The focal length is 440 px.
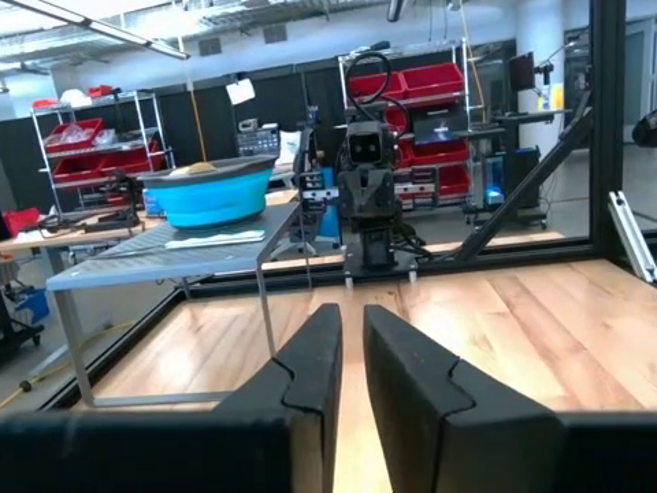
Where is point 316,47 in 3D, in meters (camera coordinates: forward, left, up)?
(4.341, 0.116, 1.948)

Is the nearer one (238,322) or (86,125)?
(238,322)

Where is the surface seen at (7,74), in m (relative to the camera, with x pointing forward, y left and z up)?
(4.406, 3.294, 1.764)

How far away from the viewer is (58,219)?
7.955 feet

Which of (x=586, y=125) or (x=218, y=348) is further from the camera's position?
(x=586, y=125)

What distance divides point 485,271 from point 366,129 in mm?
323

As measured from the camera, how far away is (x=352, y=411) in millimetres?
424

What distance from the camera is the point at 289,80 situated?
14.123ft

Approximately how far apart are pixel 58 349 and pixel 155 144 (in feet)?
7.793

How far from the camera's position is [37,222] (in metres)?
2.394

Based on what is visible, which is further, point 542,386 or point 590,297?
point 590,297

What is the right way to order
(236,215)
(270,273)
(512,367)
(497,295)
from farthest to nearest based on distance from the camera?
(270,273)
(497,295)
(236,215)
(512,367)

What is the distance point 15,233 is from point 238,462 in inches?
113.90

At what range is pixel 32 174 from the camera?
181.10 inches

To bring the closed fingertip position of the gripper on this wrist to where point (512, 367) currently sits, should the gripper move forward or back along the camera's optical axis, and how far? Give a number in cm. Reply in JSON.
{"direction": "forward", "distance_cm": 35.2}

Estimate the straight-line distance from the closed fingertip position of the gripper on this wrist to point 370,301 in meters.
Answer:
0.575

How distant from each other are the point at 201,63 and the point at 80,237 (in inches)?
114.14

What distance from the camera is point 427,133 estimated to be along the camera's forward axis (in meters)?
4.208

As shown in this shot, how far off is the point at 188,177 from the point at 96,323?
283.6 cm

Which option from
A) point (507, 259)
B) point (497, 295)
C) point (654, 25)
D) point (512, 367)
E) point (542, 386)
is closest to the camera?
point (542, 386)

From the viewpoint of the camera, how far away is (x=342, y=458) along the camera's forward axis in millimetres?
366

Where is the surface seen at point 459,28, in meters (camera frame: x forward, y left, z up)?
(4.299, -1.253, 2.097)

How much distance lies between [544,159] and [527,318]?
281mm

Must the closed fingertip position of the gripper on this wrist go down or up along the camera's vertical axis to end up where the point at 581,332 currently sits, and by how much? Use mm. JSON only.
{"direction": "down", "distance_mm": 78}

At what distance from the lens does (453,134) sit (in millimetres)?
4014

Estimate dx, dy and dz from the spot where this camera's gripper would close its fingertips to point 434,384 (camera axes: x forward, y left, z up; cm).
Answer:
(-4.3, -1.0, 0.0)

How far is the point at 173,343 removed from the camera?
626 millimetres
